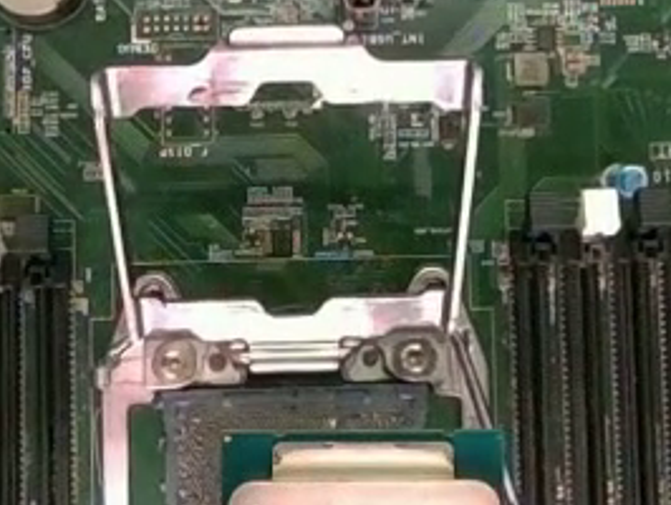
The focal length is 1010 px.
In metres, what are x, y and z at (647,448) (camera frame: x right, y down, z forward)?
(0.061, 0.038, 0.200)

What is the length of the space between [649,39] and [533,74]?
0.086ft

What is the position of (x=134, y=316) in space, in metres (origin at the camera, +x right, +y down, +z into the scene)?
(-0.037, 0.012, 0.185)

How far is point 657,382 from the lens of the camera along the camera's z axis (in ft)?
0.655

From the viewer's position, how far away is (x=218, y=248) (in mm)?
200

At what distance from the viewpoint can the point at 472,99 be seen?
0.646 ft

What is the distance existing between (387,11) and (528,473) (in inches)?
3.77

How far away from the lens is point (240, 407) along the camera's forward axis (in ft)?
0.644

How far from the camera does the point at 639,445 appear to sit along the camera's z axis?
0.656 ft

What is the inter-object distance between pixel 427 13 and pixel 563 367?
0.248 ft

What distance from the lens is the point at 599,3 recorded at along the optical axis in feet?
0.670

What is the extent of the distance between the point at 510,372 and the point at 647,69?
68 mm

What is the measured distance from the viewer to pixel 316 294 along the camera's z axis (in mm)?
201

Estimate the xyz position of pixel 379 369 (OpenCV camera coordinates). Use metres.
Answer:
(0.008, 0.022, 0.196)

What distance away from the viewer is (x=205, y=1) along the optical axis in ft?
0.657

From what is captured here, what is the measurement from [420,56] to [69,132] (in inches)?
2.87

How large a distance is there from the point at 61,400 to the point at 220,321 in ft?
0.116

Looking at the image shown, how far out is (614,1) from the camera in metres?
0.204
